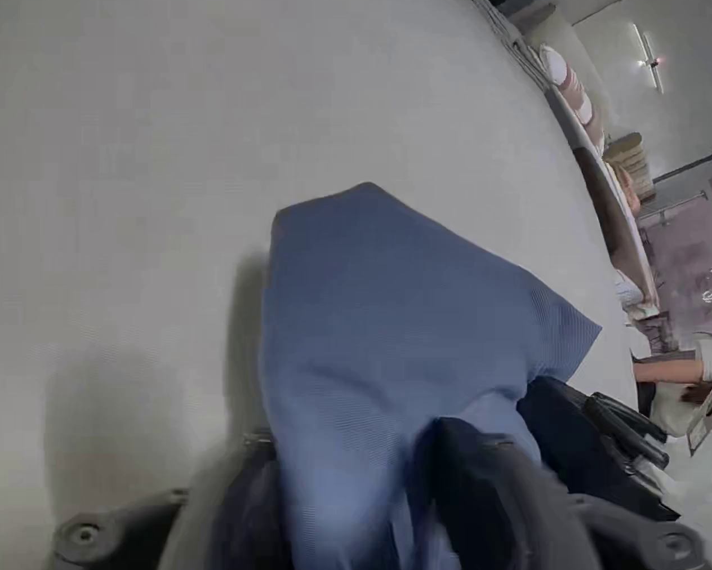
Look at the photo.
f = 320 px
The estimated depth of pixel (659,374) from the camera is 22.0 inches.
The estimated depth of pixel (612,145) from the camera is 121.2 inches.
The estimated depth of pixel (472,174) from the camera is 9.0 inches.
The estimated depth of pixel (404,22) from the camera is 10.4 inches.
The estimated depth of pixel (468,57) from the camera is 14.3 inches.
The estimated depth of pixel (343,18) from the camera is 7.6 inches.
